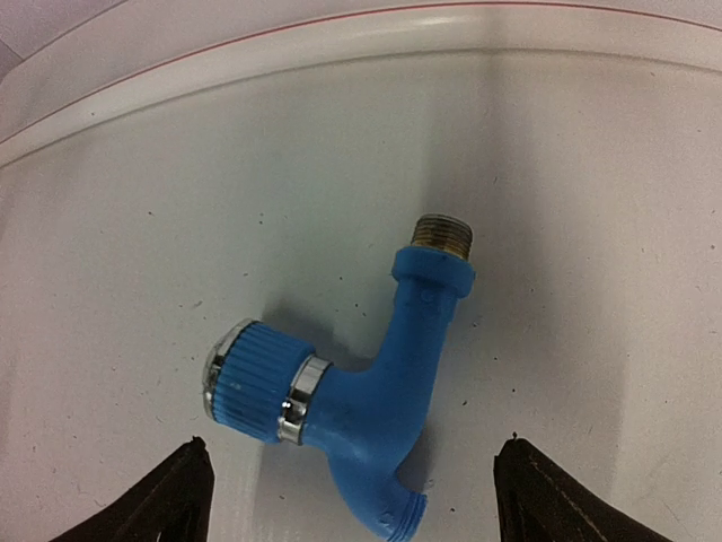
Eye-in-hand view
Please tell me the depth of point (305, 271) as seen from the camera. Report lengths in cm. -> 15.9 cm
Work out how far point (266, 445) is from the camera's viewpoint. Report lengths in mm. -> 141 mm
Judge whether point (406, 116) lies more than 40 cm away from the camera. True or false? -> false
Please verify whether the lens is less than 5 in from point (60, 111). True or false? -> false
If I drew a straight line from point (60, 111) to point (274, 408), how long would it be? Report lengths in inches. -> 11.5 in
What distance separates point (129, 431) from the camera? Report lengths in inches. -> 6.2 in
